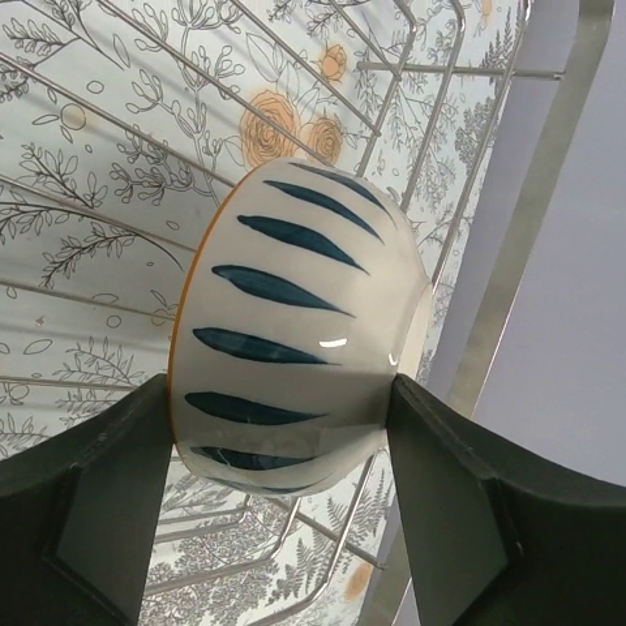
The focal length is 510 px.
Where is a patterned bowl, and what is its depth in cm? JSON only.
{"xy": [304, 309], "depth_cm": 12.4}
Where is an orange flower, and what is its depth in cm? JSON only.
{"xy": [333, 64], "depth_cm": 26.4}
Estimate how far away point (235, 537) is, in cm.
32.1
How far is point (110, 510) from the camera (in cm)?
9.3
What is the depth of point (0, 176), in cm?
16.7
